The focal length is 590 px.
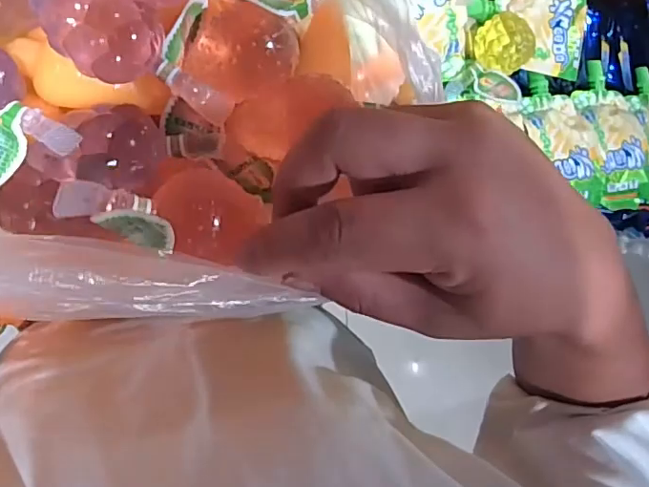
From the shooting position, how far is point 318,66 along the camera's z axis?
29.5 centimetres

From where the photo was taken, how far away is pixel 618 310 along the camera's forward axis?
0.233m

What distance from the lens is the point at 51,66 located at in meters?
0.236

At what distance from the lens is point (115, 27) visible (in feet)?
0.679

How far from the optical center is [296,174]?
201 millimetres

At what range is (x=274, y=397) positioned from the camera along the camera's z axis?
0.920ft

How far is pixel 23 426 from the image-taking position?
27.5 centimetres

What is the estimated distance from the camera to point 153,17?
221mm

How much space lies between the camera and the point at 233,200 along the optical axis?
0.217m
